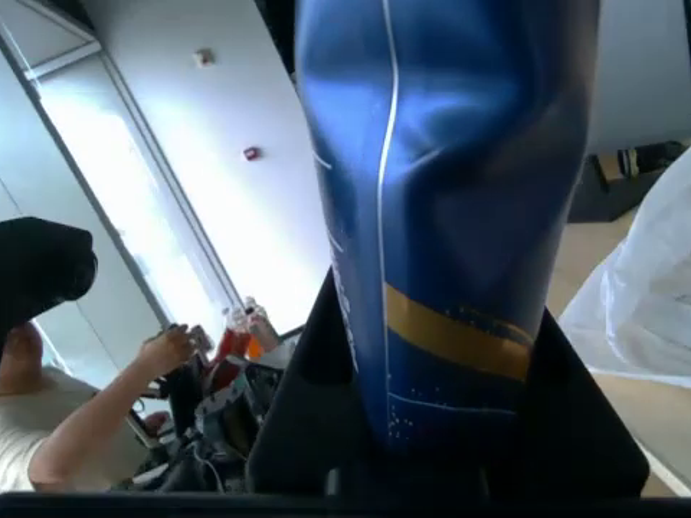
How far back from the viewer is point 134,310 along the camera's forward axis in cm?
259.0

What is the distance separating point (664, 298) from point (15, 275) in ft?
1.798

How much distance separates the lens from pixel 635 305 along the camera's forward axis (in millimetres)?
457

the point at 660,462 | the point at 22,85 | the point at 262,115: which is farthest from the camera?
the point at 262,115

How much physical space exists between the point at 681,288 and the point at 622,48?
1.472 feet

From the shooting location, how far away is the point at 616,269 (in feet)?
1.595

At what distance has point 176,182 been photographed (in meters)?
3.433

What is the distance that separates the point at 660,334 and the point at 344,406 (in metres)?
0.463

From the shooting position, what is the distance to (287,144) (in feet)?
11.136

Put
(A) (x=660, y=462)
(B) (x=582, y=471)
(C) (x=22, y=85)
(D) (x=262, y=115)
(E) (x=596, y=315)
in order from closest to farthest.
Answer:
(B) (x=582, y=471) < (A) (x=660, y=462) < (E) (x=596, y=315) < (C) (x=22, y=85) < (D) (x=262, y=115)

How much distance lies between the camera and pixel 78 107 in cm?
316.6

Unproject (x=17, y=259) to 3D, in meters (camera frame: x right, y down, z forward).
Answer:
(-0.109, 0.000, 0.167)

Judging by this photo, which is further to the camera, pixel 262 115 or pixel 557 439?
pixel 262 115

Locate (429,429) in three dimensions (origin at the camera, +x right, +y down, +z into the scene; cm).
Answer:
(1.2, 2.4, 6.6)

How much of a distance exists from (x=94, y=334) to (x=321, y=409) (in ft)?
9.249

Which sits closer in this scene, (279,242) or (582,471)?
(582,471)

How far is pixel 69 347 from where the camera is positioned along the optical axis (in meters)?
2.537

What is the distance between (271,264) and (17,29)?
1.986 metres

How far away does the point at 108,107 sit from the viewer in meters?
3.222

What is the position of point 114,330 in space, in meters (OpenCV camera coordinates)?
(-1.208, 0.377, 2.579)

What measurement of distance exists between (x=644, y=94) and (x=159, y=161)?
320.5cm

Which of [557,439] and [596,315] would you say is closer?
[557,439]

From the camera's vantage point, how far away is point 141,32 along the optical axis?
318.1 cm
